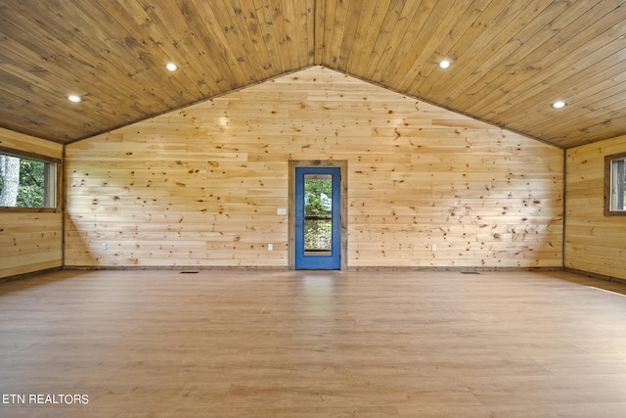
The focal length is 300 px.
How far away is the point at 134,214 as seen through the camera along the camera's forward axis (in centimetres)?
565

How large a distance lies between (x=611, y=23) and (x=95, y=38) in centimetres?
511

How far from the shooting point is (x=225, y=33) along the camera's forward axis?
3.91m

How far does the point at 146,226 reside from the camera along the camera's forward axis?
566cm

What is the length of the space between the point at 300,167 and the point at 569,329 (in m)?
4.35

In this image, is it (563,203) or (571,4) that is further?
(563,203)

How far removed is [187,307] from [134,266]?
2903mm

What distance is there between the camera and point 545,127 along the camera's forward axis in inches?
205

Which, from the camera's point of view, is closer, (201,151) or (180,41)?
(180,41)

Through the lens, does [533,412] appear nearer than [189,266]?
Yes

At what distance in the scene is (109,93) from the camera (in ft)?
14.6

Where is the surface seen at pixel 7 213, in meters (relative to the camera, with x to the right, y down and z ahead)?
(-4.72, 0.08, 4.69)

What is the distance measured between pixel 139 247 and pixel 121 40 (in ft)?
11.8

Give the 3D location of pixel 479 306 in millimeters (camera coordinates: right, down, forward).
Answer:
(1946, 1141, 3539)

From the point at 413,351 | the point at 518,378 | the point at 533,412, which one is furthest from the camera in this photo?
the point at 413,351

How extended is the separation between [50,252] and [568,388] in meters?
7.21

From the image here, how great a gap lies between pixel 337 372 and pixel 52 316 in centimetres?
302

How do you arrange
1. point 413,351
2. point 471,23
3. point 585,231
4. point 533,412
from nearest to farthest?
point 533,412, point 413,351, point 471,23, point 585,231

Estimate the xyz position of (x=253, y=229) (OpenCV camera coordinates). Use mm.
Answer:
(-1112, 386, 5699)

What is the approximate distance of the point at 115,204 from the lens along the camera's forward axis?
18.5 feet

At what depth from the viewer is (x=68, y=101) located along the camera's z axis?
14.3 ft

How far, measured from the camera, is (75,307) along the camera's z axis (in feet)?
11.2

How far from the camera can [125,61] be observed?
3.83 metres
